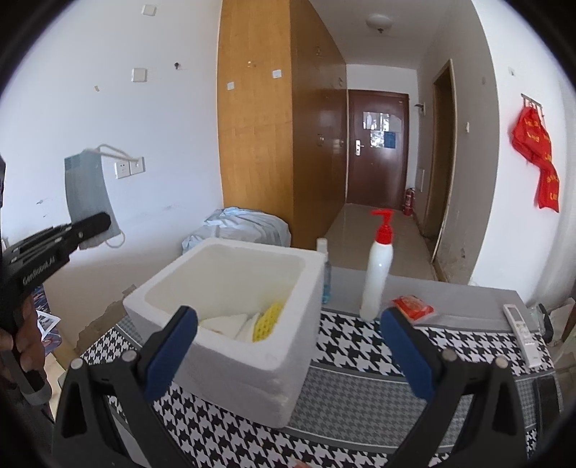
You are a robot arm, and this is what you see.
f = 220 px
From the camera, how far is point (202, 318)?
Point (202, 318) sits about 29.0 centimeters away.
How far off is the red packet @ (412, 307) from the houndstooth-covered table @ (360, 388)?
I get 19.2 centimeters.
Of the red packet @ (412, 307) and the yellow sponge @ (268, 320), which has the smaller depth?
The yellow sponge, it seems.
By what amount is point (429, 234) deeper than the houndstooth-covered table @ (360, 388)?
215.4 centimeters, approximately.
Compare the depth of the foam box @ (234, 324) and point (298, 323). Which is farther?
That would be the foam box @ (234, 324).
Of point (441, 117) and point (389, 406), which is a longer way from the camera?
That's point (441, 117).
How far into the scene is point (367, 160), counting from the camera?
I'd say 334.0 centimeters.
